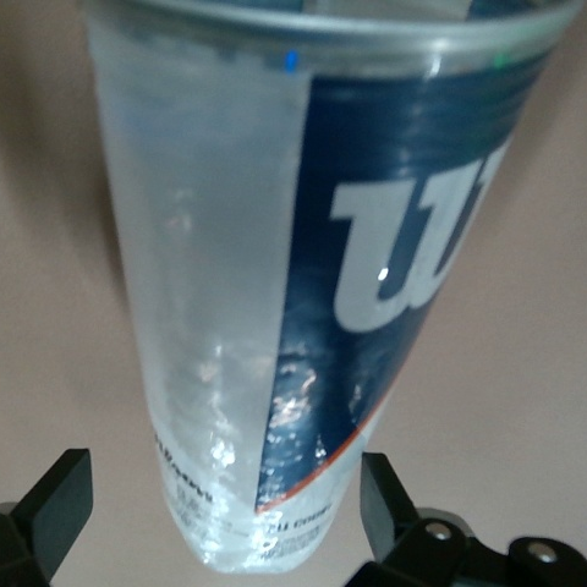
> In the wrist camera image, what side-to-side and up-down translation aligns the tool tip with the blue label at (401, 153)?
(A) 3.3 centimeters to the right / 9.2 centimeters up (B) 3.3 centimeters to the right / 9.2 centimeters down (C) 3.3 centimeters to the left / 9.2 centimeters down (D) 3.3 centimeters to the left / 9.2 centimeters up
A
